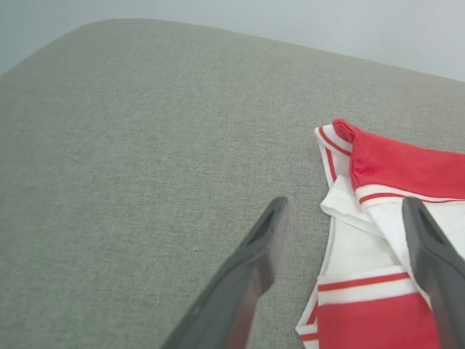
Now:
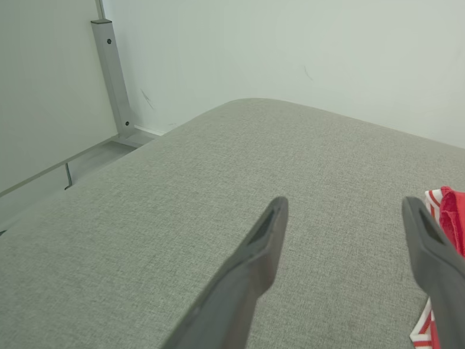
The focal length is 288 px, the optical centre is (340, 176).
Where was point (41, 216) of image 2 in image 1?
out of view
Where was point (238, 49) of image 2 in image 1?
out of view
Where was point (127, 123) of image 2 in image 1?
out of view
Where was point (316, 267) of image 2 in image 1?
hidden
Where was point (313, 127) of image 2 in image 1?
[205, 56]
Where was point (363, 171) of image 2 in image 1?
[282, 114]
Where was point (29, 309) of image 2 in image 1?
out of view
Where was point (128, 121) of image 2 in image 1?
out of view
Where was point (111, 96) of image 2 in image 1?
out of view
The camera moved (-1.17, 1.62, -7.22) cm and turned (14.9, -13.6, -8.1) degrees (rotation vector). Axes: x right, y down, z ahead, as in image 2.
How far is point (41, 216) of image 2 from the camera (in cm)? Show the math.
Match in image 1: out of view, so can't triangulate
Depth by eye ~ 23.9 cm
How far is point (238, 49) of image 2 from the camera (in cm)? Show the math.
Match in image 1: out of view, so can't triangulate
Depth by eye ~ 65.1 cm
